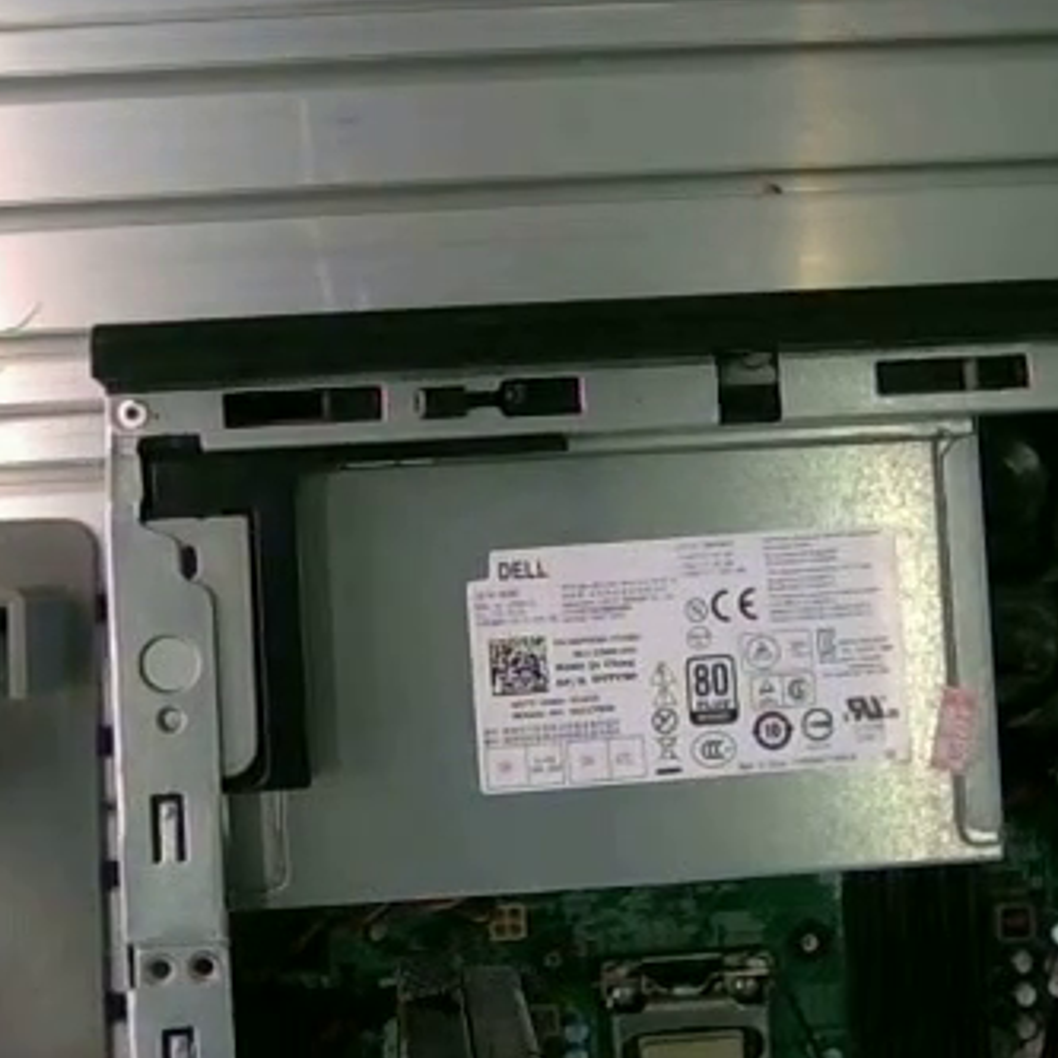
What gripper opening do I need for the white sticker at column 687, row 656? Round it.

about 0.04 meters

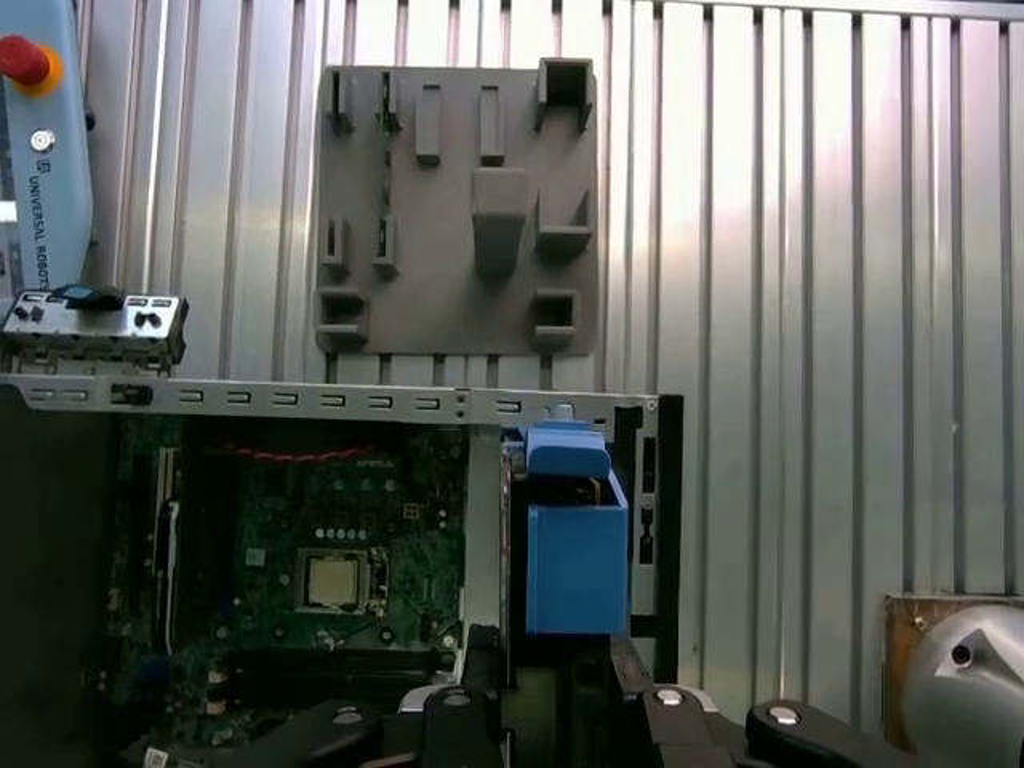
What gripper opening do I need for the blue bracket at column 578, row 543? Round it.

about 0.02 meters

